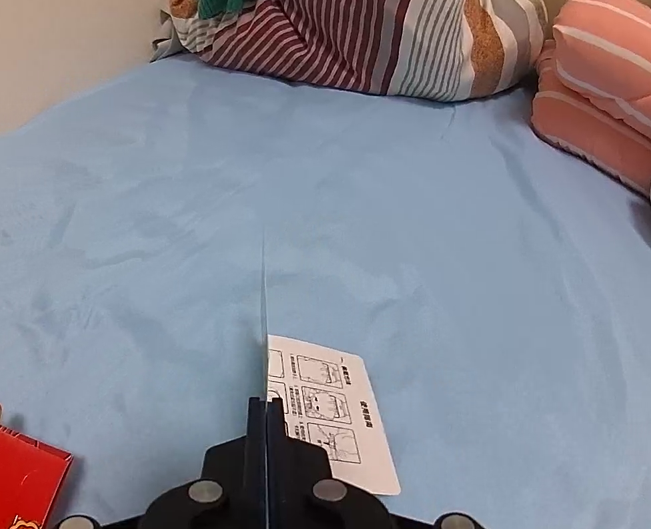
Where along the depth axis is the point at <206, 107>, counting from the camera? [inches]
17.8 inches

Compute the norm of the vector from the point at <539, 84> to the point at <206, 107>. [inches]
16.3 inches

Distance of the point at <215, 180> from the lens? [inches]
13.2 inches

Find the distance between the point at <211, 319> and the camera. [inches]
9.1 inches

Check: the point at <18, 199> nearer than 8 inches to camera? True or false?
false

